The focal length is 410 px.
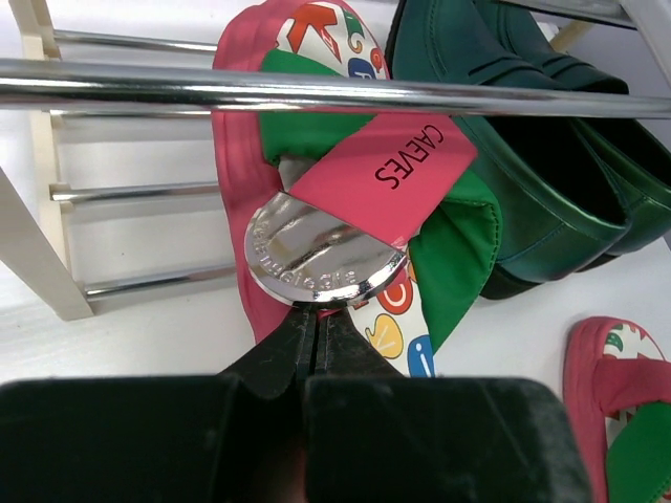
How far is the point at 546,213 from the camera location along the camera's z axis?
0.252 m

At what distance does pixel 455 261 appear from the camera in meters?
0.197

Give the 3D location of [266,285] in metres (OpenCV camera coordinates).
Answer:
(-0.021, 0.008, 0.120)

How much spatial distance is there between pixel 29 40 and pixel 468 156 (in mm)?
301

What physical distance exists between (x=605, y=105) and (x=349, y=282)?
0.447 feet

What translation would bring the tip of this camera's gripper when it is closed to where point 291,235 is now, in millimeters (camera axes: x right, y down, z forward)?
(-9, -23, -21)

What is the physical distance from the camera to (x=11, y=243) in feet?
0.469

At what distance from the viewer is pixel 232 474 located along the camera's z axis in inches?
1.59

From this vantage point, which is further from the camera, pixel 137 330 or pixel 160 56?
pixel 160 56

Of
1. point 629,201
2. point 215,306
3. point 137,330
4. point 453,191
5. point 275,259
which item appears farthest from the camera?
point 629,201

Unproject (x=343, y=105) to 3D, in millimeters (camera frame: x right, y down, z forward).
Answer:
(1, -45, 122)

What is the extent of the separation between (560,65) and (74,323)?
15.29 inches

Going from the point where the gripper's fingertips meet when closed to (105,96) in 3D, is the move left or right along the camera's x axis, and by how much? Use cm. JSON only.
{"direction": "left", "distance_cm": 4.8}

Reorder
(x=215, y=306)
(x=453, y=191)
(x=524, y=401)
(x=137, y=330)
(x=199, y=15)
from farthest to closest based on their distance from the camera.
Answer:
(x=199, y=15) → (x=215, y=306) → (x=137, y=330) → (x=453, y=191) → (x=524, y=401)

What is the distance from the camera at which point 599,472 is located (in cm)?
30.1

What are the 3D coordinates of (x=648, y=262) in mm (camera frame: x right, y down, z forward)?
(358, 6, 469)

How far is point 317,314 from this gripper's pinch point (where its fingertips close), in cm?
3.1

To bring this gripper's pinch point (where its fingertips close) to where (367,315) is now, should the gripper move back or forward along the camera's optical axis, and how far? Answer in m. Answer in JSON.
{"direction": "forward", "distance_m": 0.025}

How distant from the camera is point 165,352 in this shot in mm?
246

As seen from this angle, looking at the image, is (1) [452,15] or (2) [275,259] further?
(1) [452,15]

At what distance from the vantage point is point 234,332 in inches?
10.45

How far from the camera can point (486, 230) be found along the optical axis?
0.600 ft

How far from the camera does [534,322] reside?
1.207ft

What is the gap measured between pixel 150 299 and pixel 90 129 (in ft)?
0.416

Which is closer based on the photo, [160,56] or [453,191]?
[453,191]

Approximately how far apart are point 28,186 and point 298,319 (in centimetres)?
23.0

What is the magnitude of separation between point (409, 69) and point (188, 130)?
0.594ft
